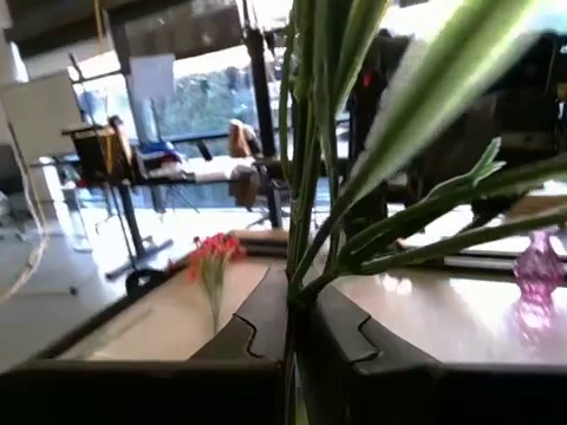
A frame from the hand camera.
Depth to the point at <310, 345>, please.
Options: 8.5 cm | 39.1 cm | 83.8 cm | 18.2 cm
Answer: 8.5 cm
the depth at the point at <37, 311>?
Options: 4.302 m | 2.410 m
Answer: 2.410 m
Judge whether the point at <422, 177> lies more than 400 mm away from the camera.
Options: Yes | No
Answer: No
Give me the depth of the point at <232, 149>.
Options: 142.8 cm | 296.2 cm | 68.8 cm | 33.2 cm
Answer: 296.2 cm
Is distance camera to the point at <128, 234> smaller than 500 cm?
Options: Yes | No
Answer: Yes
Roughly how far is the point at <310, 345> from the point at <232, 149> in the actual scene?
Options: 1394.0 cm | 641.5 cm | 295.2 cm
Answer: 295.2 cm
